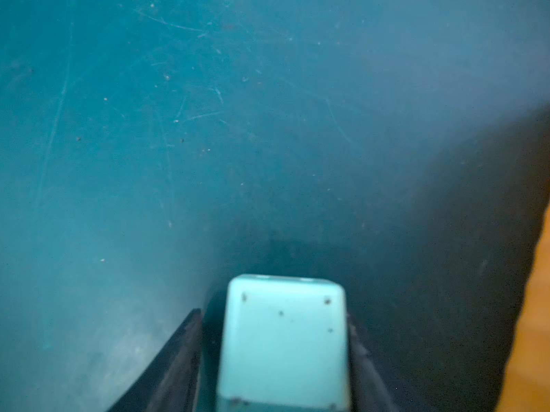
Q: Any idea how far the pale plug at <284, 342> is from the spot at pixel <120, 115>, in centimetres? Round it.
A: 13 centimeters
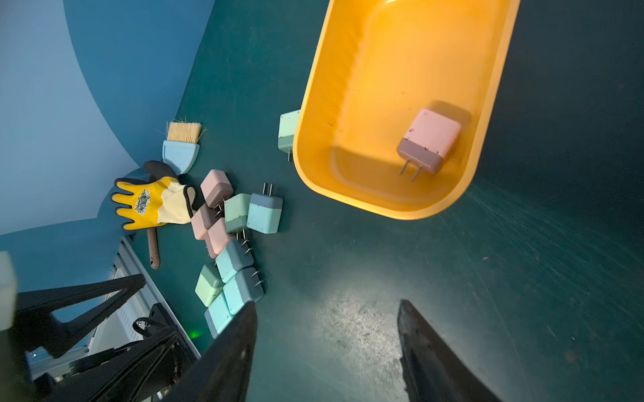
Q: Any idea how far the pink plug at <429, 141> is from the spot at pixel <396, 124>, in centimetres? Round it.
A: 5 centimeters
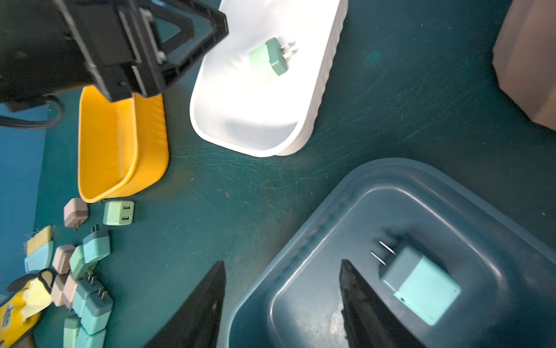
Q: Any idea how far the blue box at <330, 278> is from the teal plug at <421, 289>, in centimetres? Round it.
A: 8 centimeters
